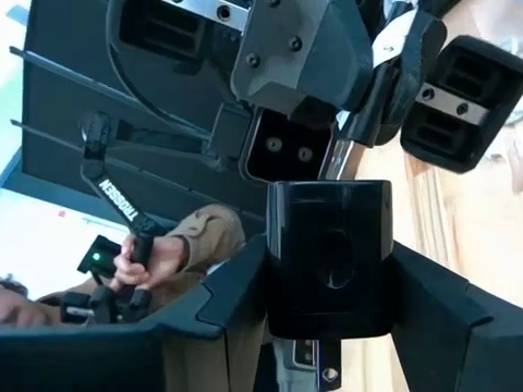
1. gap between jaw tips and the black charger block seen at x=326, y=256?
The gap is 1 in.
